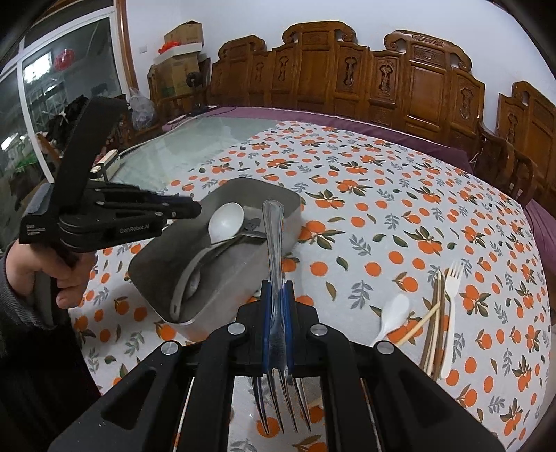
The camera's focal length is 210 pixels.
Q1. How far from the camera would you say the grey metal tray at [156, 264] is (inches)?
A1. The depth is 9.4 in.

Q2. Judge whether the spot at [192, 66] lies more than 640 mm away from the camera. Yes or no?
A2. yes

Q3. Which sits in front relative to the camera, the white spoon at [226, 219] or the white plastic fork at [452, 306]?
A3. The white plastic fork is closer.

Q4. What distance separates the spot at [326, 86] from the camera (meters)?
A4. 1.073 m or so.

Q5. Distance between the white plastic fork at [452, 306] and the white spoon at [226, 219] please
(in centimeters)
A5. Estimated: 31.3 cm.

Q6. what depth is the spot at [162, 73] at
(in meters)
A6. That's 1.340 m.

